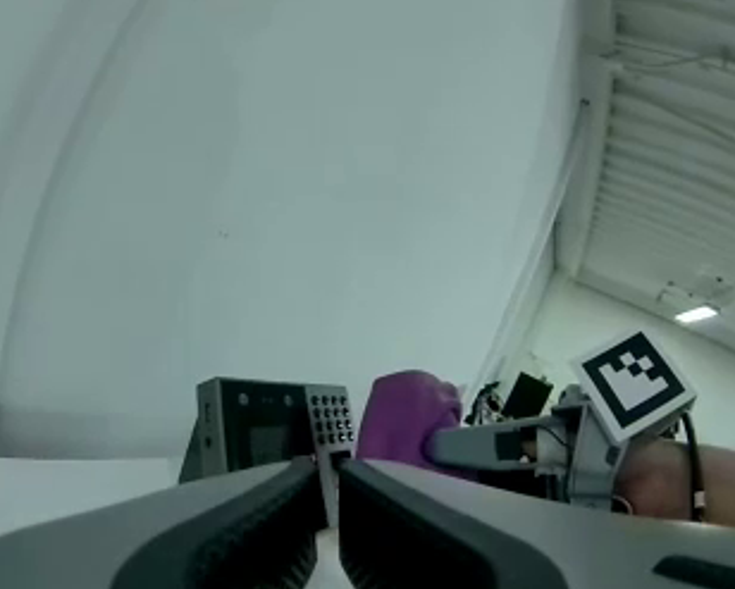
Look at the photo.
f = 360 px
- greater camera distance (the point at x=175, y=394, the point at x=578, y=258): The point at x=578, y=258.
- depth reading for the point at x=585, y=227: 3.846 m.
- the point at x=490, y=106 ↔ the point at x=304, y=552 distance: 0.873 m.
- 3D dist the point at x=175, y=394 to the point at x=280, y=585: 0.329 m.
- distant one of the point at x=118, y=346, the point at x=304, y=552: The point at x=118, y=346.
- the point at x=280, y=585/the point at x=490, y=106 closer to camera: The point at x=280, y=585.
